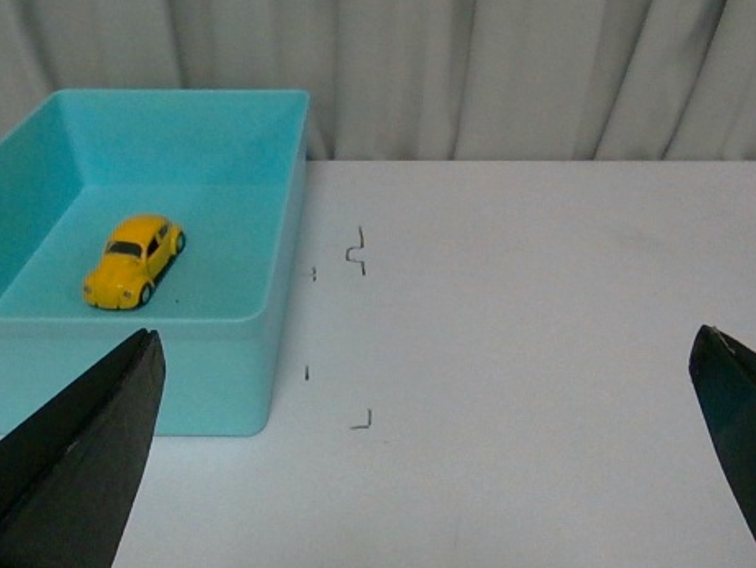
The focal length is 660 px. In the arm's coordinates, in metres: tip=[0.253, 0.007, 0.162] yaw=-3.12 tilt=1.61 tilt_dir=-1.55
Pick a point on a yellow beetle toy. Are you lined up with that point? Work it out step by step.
Yellow beetle toy: at (133, 263)
Spot straight below the gripper: below the image
Offset right in the image ≈ -0.167 m
Offset up in the image ≈ 0.319 m
Image right, in the arm's axes = (cos(yaw), sin(yaw)) = (cos(-3.12), sin(-3.12)) = (-1.000, -0.022)
Image up, in the arm's axes = (-sin(yaw), cos(yaw)) = (0.022, -1.000)
Move = offset right × image right + offset up × image up = -0.167 × (-1.000, -0.022) + 0.319 × (0.022, -1.000) = (0.174, -0.315) m
New position = tip + move = (0.253, 0.007) + (0.174, -0.315) = (0.427, -0.308) m
Distance to move = √(0.174² + (-0.315)²) = 0.360 m
Lined up (within 0.02 m)? 0.360 ≥ 0.02, so no
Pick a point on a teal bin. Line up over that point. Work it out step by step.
Teal bin: at (227, 360)
Spot straight below the gripper: below the image
Offset right in the image ≈ -0.074 m
Offset up in the image ≈ 0.185 m
Image right, in the arm's axes = (cos(yaw), sin(yaw)) = (cos(-3.12), sin(-3.12)) = (-1.000, -0.022)
Image up, in the arm's axes = (-sin(yaw), cos(yaw)) = (0.022, -1.000)
Move = offset right × image right + offset up × image up = -0.074 × (-1.000, -0.022) + 0.185 × (0.022, -1.000) = (0.078, -0.183) m
New position = tip + move = (0.253, 0.007) + (0.078, -0.183) = (0.331, -0.176) m
Distance to move = √(0.078² + (-0.183)²) = 0.199 m
Already lined up (within 0.02 m)? 0.199 ≥ 0.02, so no
